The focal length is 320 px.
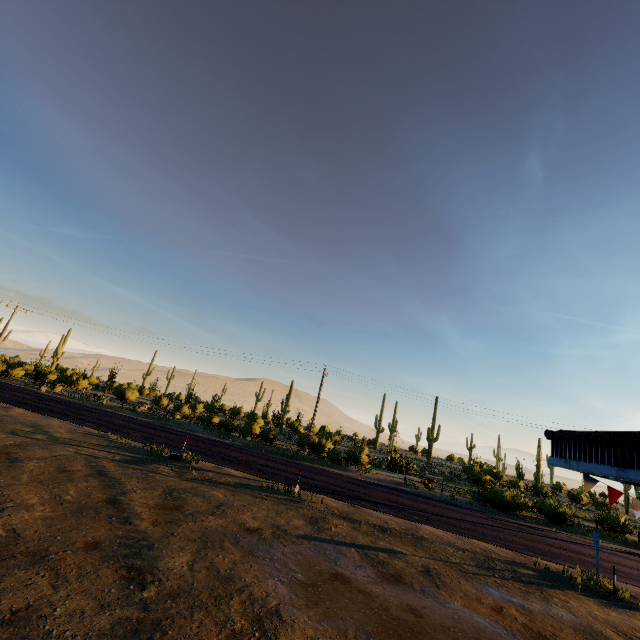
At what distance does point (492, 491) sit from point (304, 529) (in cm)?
2007

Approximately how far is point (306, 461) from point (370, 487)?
6852 millimetres

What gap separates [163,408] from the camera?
4175cm

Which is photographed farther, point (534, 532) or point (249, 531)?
point (534, 532)

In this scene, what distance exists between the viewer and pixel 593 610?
985 centimetres

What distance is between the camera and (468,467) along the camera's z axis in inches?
1770

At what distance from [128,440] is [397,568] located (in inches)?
577

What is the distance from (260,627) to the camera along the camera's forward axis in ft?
19.1

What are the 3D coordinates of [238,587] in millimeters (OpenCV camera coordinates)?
(-1752, 5750, 6879)

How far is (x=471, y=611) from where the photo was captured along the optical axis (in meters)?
8.20

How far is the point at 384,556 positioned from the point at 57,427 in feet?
58.4

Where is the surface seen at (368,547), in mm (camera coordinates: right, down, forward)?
(1626, 7626, 10727)

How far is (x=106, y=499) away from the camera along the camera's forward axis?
986 cm

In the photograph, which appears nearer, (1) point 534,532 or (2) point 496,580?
(2) point 496,580

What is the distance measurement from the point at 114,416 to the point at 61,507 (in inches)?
768

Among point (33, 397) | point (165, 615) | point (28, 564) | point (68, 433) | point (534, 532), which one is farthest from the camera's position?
point (33, 397)

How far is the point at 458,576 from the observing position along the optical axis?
10.1m

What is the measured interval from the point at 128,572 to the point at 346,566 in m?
5.59

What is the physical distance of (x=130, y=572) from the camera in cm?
657

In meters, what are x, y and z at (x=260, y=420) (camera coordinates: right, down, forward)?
(-8.65, 14.61, 46.53)

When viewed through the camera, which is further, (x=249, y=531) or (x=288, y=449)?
(x=288, y=449)

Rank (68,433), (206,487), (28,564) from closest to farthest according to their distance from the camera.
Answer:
(28,564) < (206,487) < (68,433)

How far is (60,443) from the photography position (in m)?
14.6
